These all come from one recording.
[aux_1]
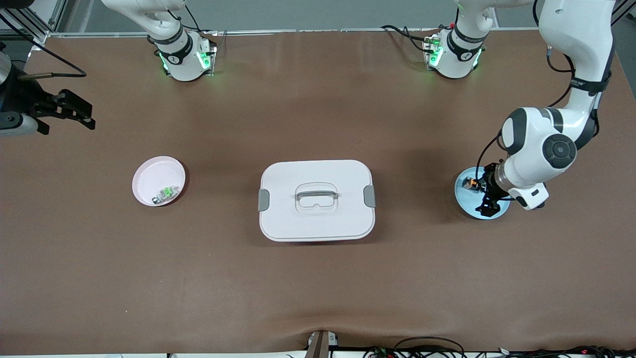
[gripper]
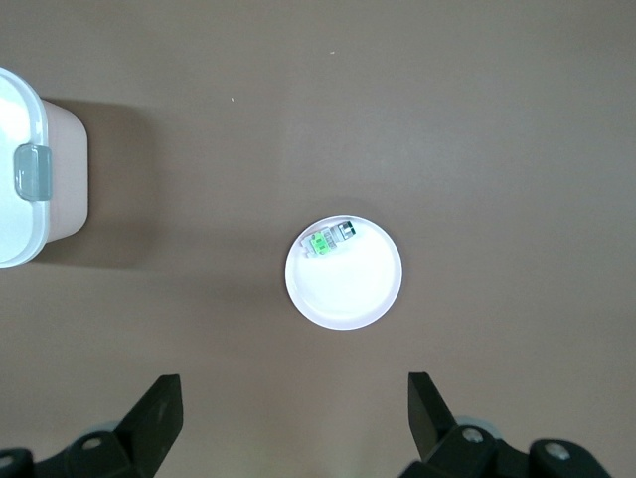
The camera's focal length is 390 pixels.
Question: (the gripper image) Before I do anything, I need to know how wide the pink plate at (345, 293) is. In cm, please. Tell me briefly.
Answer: Something like 18.6 cm.

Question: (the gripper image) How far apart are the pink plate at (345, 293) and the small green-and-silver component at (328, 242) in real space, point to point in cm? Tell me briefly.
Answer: Around 9.6 cm.

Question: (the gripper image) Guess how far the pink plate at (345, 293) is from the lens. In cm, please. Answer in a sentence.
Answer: The camera is 62.8 cm from the pink plate at (345, 293).

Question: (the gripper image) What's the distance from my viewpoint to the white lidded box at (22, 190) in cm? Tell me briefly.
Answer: Somewhere near 45.1 cm.

